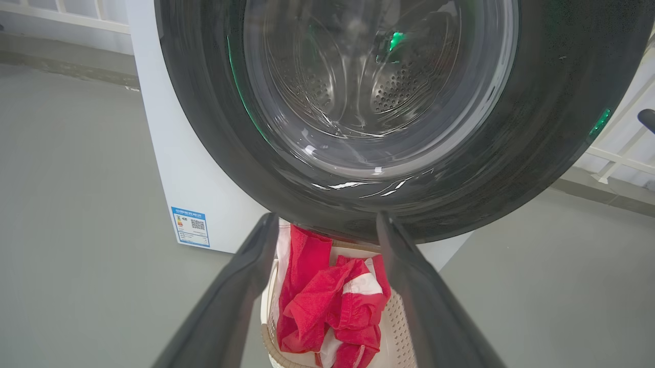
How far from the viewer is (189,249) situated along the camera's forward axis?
0.534 metres

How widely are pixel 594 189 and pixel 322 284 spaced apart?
1.678m

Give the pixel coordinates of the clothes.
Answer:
(333, 307)

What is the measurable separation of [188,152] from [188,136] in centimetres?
3.0

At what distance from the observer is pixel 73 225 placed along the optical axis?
488mm

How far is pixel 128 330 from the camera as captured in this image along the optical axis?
395 mm

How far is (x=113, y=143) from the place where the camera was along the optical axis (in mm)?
681

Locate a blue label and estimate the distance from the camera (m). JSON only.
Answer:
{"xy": [191, 233], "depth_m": 0.499}

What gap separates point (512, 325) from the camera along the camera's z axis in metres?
0.648

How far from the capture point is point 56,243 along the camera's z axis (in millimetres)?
453

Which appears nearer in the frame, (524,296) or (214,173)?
(214,173)

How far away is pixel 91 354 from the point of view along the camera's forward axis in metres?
0.355

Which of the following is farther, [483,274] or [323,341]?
[483,274]

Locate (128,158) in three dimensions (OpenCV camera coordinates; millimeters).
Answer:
(-547, -101, 660)

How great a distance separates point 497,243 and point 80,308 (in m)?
1.168

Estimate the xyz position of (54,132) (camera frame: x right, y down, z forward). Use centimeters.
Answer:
(-76.8, -17.7, 64.7)

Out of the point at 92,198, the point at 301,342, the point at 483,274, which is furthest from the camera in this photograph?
the point at 483,274

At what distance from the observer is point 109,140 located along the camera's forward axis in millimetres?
685

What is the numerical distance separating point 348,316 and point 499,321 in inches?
20.25
